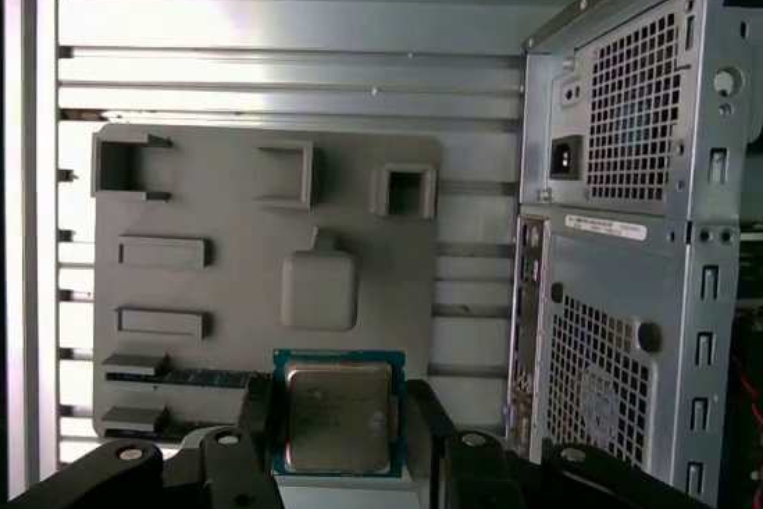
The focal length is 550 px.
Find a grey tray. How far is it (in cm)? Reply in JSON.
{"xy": [263, 241], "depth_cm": 34.9}
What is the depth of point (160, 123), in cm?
35.7
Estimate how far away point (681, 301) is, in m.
0.18
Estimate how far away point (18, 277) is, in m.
0.36
